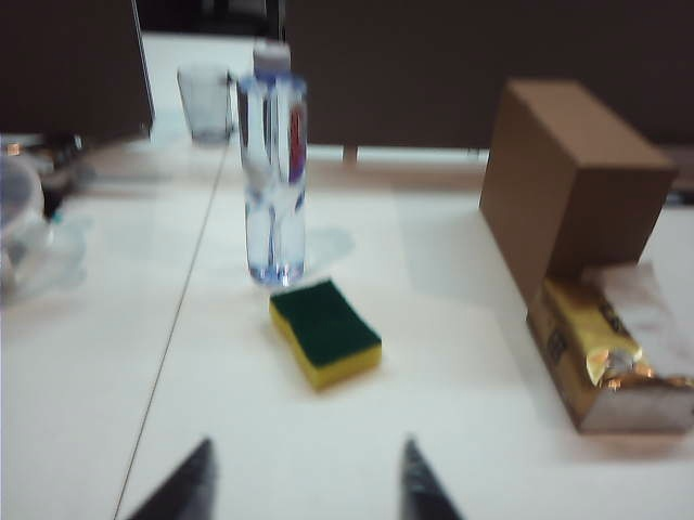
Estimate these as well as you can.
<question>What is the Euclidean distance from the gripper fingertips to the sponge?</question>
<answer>344 millimeters</answer>
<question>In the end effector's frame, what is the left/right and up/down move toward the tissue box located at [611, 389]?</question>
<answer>right: 205 millimeters, down: 195 millimeters</answer>
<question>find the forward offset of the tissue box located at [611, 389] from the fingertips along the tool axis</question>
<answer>226 millimeters</answer>
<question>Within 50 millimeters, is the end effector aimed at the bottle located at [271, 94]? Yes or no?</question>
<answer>no</answer>
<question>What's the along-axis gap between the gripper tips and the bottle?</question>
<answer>372 millimeters</answer>
